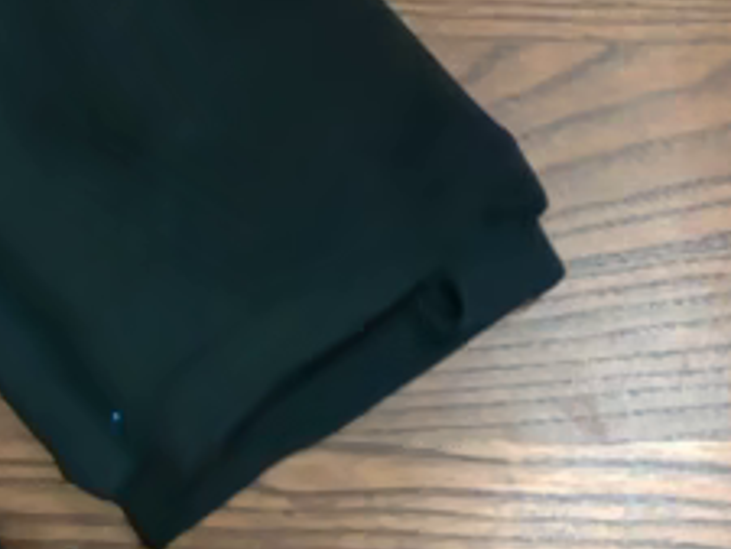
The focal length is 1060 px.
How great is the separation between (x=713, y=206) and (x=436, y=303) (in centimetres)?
9.4

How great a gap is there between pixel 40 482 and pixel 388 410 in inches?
3.84

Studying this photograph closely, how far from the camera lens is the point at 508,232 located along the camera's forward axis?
271 mm

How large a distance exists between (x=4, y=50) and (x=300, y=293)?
0.100m

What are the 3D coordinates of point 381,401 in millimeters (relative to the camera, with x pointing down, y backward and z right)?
(35, -289, 5)

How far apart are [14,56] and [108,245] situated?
5.6 centimetres

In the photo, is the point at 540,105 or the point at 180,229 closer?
the point at 180,229

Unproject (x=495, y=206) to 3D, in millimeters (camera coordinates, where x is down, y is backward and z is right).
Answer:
(-17, -265, 33)

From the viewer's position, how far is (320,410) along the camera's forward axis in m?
0.281

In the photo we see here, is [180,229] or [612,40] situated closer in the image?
[180,229]

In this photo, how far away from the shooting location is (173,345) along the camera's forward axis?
25.1 cm

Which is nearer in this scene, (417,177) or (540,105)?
(417,177)

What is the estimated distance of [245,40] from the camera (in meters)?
0.273

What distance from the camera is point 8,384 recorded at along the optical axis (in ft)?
0.916

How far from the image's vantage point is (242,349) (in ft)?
0.813

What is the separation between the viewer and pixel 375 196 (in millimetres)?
258

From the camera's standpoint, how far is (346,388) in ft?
0.918

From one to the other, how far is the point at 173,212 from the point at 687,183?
147mm

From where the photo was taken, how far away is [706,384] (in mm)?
290

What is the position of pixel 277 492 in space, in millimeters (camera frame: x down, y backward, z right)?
(60, -293, -23)

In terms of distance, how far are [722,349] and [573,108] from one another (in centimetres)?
8.3
